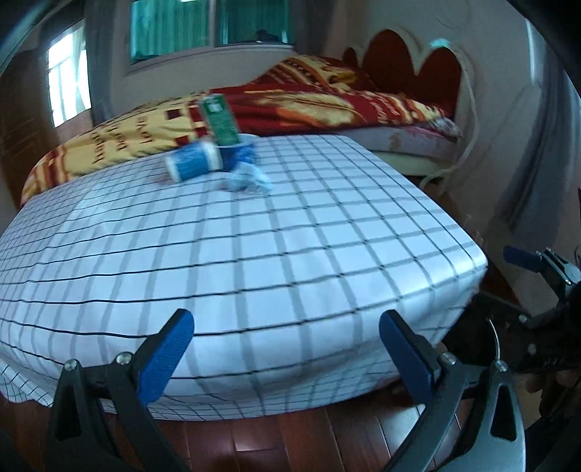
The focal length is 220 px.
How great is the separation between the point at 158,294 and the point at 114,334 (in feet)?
0.199

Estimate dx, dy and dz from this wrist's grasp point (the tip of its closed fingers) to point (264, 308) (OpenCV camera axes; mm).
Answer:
(-15, 15, 44)

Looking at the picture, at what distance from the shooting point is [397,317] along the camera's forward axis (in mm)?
96

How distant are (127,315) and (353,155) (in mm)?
481

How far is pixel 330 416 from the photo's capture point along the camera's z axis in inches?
16.53

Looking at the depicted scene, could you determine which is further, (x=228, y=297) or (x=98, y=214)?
(x=98, y=214)

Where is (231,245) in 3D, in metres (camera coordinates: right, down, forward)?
(-0.056, -0.002, 0.230)

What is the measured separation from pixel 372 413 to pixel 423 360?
546 mm

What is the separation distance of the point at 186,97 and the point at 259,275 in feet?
4.456

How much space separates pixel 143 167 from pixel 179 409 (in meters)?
0.524

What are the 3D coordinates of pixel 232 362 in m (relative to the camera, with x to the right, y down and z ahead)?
(-0.039, 0.088, 0.151)

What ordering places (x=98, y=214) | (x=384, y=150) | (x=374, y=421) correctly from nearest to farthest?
(x=98, y=214) < (x=374, y=421) < (x=384, y=150)

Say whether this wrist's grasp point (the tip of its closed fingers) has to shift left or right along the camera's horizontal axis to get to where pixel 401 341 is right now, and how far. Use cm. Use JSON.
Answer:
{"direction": "right", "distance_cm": 5.2}

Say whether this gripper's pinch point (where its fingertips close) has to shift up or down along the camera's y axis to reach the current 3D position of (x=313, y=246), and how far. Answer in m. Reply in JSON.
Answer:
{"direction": "up", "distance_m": 0.036}

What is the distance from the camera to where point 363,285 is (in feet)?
0.620

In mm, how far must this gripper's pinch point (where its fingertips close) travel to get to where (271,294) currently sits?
55

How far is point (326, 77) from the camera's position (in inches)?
43.21

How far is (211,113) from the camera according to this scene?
284 mm

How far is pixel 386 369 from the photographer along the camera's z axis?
1.030 ft

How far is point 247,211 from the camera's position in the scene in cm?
27.5

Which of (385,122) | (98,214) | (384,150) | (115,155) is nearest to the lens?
(98,214)

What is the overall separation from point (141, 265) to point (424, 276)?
300 millimetres

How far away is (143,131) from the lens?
1.537 feet

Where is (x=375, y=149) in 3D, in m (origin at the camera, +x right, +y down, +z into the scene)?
(0.330, -0.356, 0.696)

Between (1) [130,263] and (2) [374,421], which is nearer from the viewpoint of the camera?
(1) [130,263]

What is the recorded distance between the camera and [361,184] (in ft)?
1.082

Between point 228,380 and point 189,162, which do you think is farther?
point 189,162
